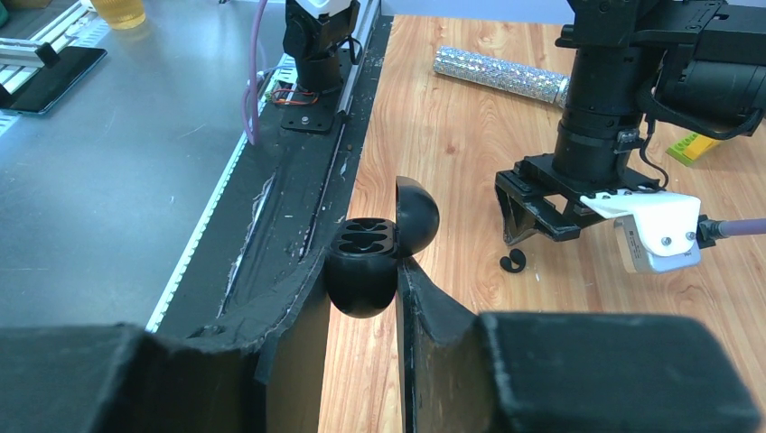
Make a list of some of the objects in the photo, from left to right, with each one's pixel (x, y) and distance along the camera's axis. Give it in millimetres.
black smartphone: [39, 94], 582 mm
silver glitter tube: [518, 78], 551 mm

